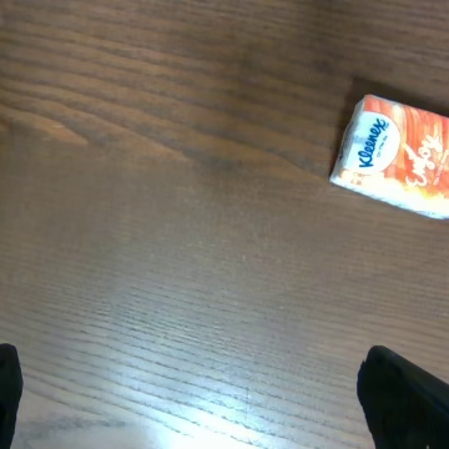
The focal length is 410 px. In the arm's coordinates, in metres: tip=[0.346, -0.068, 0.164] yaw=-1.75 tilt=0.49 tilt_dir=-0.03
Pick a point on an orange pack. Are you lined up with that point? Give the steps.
Orange pack: at (413, 154)
Where the gripper would land: (206, 283)
Error right in the image ≈ 0.118 m
Error up in the image ≈ 0.080 m
Image right, in the arm's axes = (cos(yaw), sin(yaw)) = (cos(-1.75), sin(-1.75)) = (-0.178, -0.984)
Image up, in the arm's axes = (-sin(yaw), cos(yaw)) = (0.984, -0.178)
Move = error right * image right + error up * image up = 0.118 * (-0.178, -0.984) + 0.080 * (0.984, -0.178) = (0.058, -0.130) m
Target = tip + move = (0.346, -0.068) + (0.058, -0.130) = (0.404, -0.198) m
Length of the move = sqrt(0.058^2 + (-0.130)^2) = 0.142 m
Lined up (within 0.02 m)? 0.142 >= 0.02, so no
